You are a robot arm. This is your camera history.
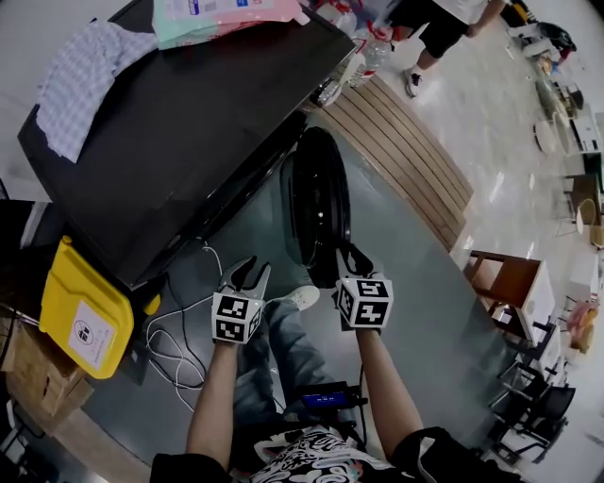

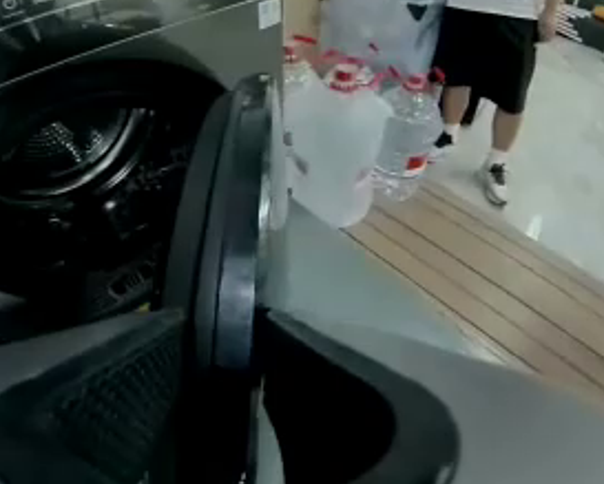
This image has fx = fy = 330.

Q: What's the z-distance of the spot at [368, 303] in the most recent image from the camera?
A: approximately 97.3 cm
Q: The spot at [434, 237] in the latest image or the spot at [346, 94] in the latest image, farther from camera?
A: the spot at [434, 237] in the latest image
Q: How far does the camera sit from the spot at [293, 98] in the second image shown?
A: approximately 92.4 cm
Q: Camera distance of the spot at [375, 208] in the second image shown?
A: approximately 127.4 cm
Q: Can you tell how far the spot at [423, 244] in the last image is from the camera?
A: approximately 119.2 cm
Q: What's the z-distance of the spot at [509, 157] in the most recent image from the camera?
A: approximately 176.3 cm
